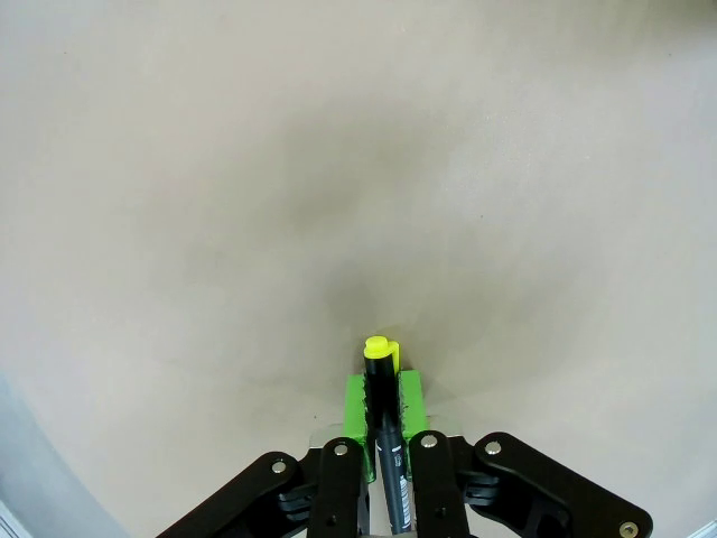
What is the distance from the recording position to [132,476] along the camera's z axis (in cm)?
19.9

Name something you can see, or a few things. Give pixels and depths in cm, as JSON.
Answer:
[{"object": "pen", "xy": [381, 371], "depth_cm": 14.3}]

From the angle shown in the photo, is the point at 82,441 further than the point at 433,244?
Yes

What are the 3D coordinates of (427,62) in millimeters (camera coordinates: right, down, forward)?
(24, -70, 122)

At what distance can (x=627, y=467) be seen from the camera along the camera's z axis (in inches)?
6.28

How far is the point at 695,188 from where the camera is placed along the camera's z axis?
12.0 centimetres

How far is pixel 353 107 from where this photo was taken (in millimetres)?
129

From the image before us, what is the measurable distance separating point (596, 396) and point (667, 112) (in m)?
0.121

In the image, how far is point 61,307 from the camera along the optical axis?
16.9cm

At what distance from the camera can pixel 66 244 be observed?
0.518 ft

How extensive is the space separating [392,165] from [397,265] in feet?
0.115

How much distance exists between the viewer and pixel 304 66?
12.7 cm

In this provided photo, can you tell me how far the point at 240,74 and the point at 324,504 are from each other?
13.7cm

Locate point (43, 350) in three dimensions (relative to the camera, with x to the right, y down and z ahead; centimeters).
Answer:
(-18.0, 4.5, 18.0)

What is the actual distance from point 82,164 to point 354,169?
0.121m

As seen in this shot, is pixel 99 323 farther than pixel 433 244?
Yes

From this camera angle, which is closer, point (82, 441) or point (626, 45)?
point (626, 45)

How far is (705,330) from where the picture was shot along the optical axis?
0.442 feet
